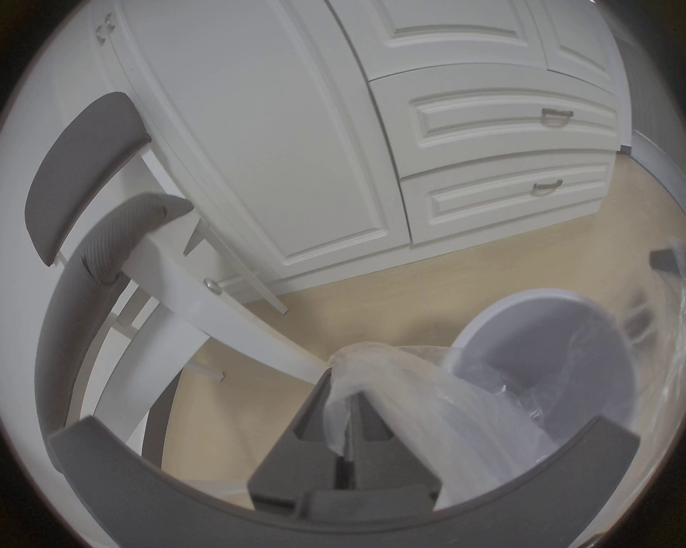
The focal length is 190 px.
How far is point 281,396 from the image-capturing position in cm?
40.2

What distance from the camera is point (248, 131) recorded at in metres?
0.263

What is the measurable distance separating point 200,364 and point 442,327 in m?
0.703

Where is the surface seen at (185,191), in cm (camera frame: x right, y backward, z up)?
(-37.3, -33.5, 20.0)

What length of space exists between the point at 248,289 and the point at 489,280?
2.482 feet

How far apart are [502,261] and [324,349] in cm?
52.7

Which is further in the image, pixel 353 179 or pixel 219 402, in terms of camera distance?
pixel 219 402

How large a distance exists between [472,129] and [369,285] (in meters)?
0.445

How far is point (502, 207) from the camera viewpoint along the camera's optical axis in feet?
1.145

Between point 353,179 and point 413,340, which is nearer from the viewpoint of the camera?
point 353,179

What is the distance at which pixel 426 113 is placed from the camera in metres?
0.231

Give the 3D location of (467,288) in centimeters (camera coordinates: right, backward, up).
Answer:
(30.8, -40.3, -3.2)

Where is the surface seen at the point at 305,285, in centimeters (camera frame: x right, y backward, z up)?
(-12.4, -61.0, -3.5)

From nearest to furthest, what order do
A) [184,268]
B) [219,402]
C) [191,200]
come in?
[184,268]
[191,200]
[219,402]

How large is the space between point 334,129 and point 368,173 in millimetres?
104

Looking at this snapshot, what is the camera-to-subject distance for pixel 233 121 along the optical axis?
0.245 meters

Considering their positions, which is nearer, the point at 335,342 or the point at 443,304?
the point at 443,304

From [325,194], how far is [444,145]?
9.90 inches

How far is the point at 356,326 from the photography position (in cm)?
46.3

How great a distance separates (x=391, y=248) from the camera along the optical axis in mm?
481

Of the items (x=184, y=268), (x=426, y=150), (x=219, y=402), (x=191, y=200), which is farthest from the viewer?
(x=219, y=402)

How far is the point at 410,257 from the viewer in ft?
1.656

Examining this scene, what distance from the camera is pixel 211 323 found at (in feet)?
0.338
